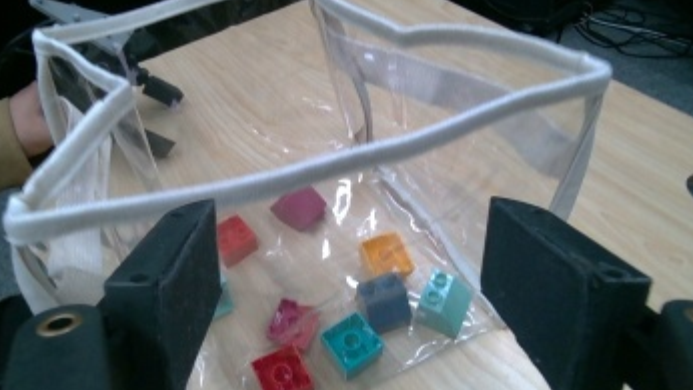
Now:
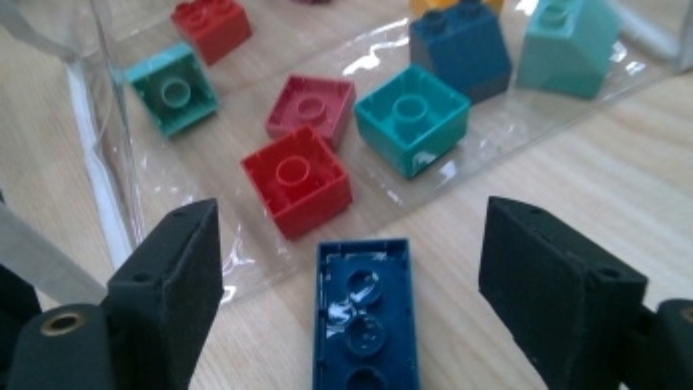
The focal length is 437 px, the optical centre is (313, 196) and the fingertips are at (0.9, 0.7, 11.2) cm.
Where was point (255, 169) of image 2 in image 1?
[260, 369]
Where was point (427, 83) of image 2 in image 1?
[363, 326]
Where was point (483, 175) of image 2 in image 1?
[389, 381]
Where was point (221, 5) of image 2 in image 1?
[241, 232]
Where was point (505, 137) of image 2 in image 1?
[404, 357]
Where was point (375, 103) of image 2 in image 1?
[332, 334]
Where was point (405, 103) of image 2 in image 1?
[349, 335]
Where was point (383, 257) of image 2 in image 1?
out of view
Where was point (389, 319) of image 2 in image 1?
out of view
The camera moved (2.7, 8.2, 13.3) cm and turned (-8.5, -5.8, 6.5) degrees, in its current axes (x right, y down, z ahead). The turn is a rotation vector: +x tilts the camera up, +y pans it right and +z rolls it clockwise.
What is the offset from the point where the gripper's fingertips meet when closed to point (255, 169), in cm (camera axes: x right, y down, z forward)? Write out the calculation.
Same point in image 1: (260, 369)
Lens distortion: small
With the camera's turn undone = (260, 369) rotated by (8.5, 5.8, -6.5) degrees = (321, 299)
Disparity in y = 299 - 169 = 130 px
Pixels from centre = 299 - 196 = 103 px
Depth = (focal length * move down - pixels from centre * move ahead) / disparity = (437 * 8.2 - 103 * 13.3) / 130 = (3583.4 - 1369.9) / 130 = 2213.5 / 130 = 17.0 cm
Right of the camera = (x - centre x) * depth / focal length = (255 - 313) * 17.0 / 437 = -2.3 cm
Down from the camera = (y - centre y) * depth / focal length = (169 - 196) * 17.0 / 437 = -1.1 cm
From the fingertips = (right, down, depth) - fingertips = (-2.3, -1.1, 17.0) - (0.9, 0.7, 11.2) = (-3.2, -1.8, 5.8) cm
Between the fingers? no
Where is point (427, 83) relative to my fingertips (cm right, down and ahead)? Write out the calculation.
Same point in image 1: (363, 326)
Lens distortion: small
With the camera's turn undone = (363, 326) rotated by (8.5, 5.8, -6.5) degrees = (417, 251)
Disparity in y = 251 - 83 = 168 px
Pixels from centre = 251 - 196 = 55 px
Depth = (focal length * move down - pixels from centre * move ahead) / disparity = (437 * 8.2 - 55 * 13.3) / 168 = (3583.4 - 731.5) / 168 = 2851.9 / 168 = 17.0 cm
Right of the camera = (x - centre x) * depth / focal length = (427 - 313) * 17.0 / 437 = 4.4 cm
Down from the camera = (y - centre y) * depth / focal length = (83 - 196) * 17.0 / 437 = -4.4 cm
From the fingertips = (right, down, depth) - fingertips = (4.4, -4.4, 17.0) - (0.9, 0.7, 11.2) = (3.5, -5.1, 5.8) cm
Between the fingers? no
